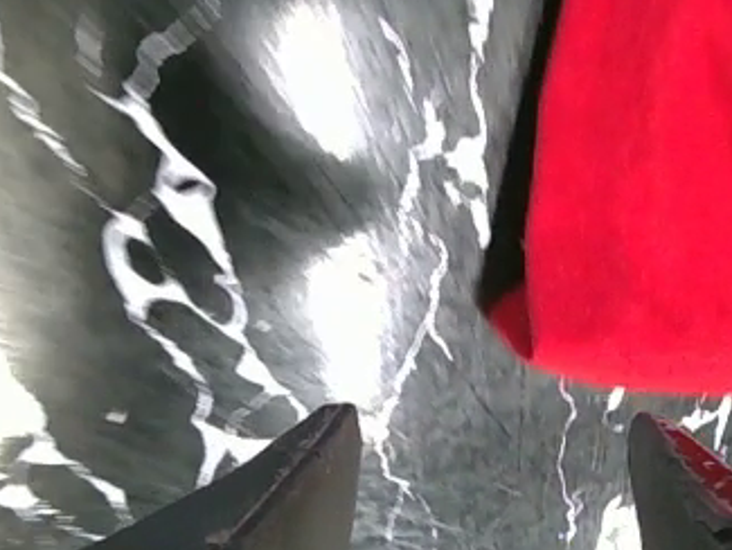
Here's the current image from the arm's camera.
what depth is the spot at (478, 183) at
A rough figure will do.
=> 22 cm
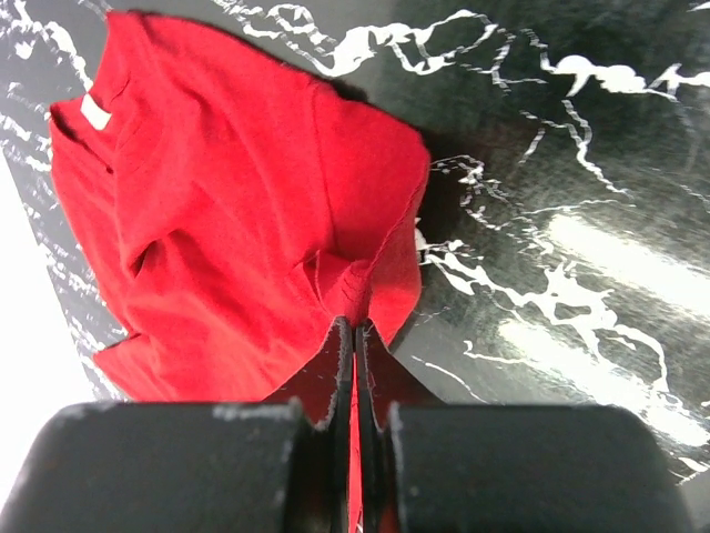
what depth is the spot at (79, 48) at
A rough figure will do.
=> 33 cm
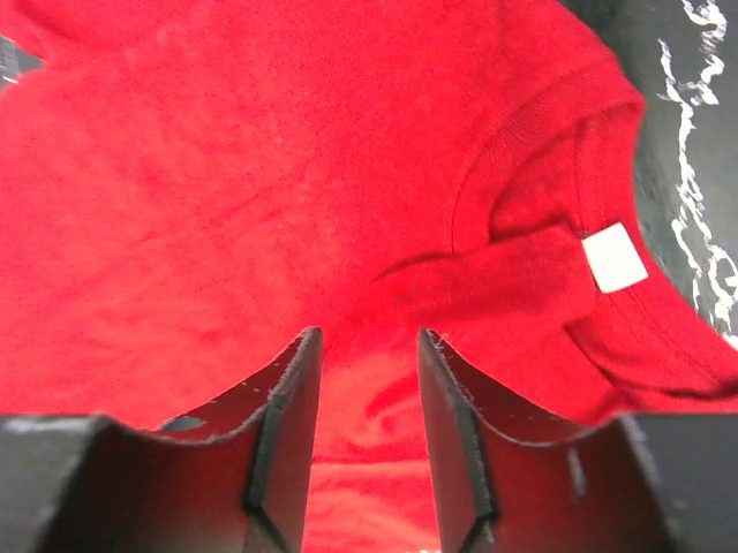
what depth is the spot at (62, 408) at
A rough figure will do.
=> 35 cm
